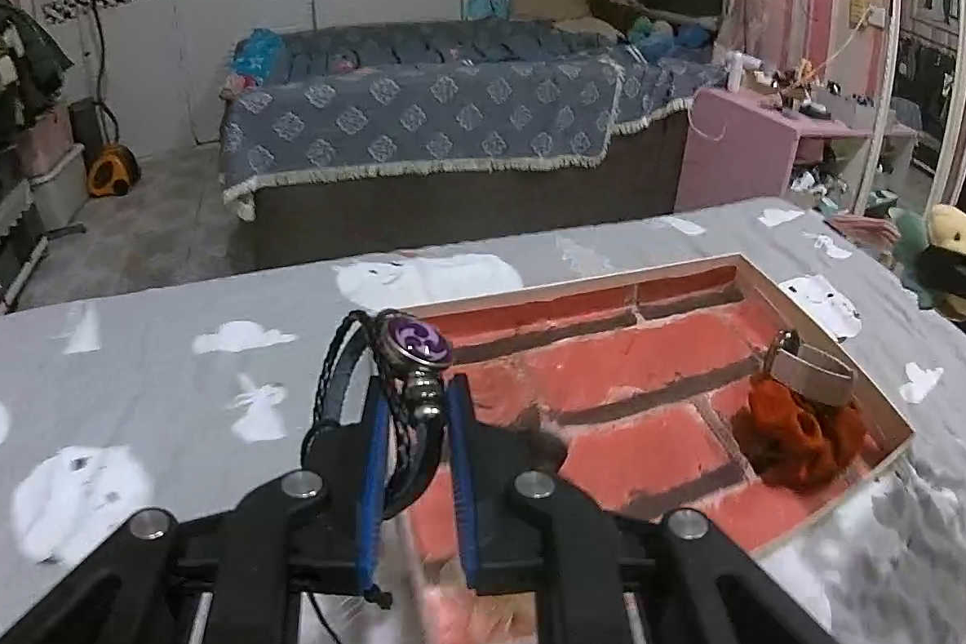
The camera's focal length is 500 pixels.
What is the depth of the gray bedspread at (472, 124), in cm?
154.1
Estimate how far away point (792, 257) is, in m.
0.421
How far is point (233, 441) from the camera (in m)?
0.289
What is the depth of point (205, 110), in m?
3.068
